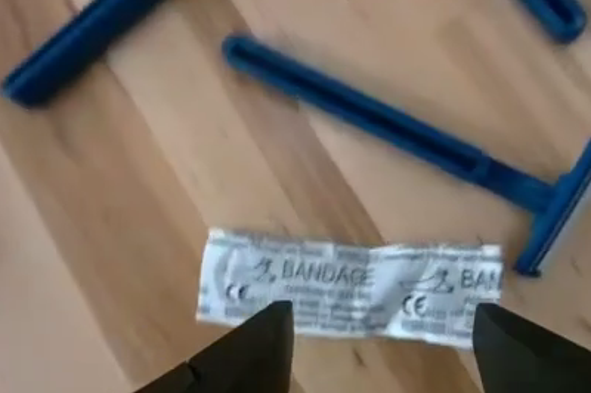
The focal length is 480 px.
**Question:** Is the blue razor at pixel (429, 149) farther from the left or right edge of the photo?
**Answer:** Left

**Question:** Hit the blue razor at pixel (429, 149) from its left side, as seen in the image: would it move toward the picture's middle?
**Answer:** No

